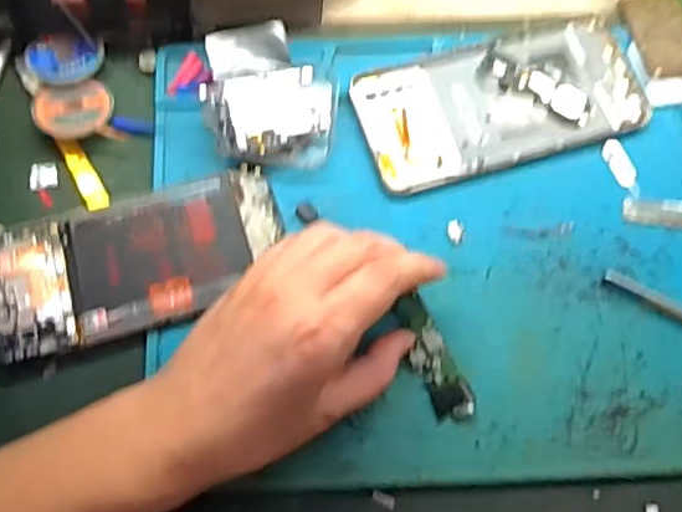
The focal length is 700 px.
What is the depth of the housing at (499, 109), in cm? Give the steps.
Edge pixels: (365, 143), (635, 69)
Physical size: about 16.4 cm
Size in pixels = sqrt((635 - 365)^2 + (143 - 69)^2) = 280 px
Distance from the camera = focal length * physical size / size in pixels = 700 * 16.4 / 280 = 41.0 cm
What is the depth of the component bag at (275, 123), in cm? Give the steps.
Edge pixels: (200, 99), (335, 99)
Physical size: about 7.7 cm
Size in pixels = 335 - 200 = 135 px
Distance from the camera = focal length * physical size / size in pixels = 700 * 7.7 / 135 = 39.9 cm
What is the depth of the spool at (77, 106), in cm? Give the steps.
Edge pixels: (30, 110), (113, 110)
Physical size: about 4.9 cm
Size in pixels = 113 - 30 = 83 px
Distance from the camera = focal length * physical size / size in pixels = 700 * 4.9 / 83 = 41.3 cm
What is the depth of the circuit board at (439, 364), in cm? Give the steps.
Edge pixels: (398, 299), (463, 421)
Physical size: about 6.9 cm
Size in pixels = sqrt((463 - 398)^2 + (421 - 299)^2) = 138 px
Distance from the camera = focal length * physical size / size in pixels = 700 * 6.9 / 138 = 35.0 cm
